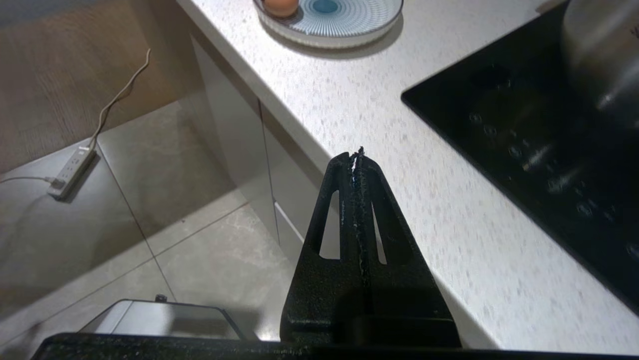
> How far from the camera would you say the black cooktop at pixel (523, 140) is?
around 0.31 metres
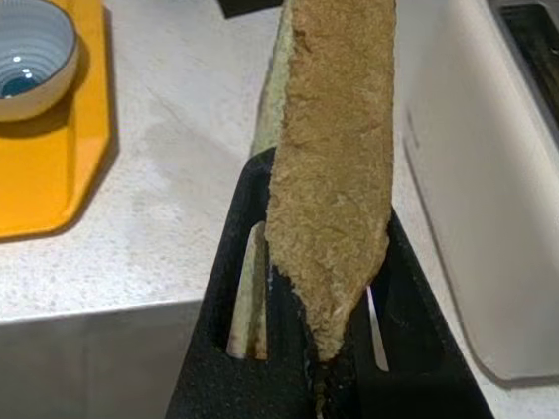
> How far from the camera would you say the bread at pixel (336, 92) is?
around 0.09 metres
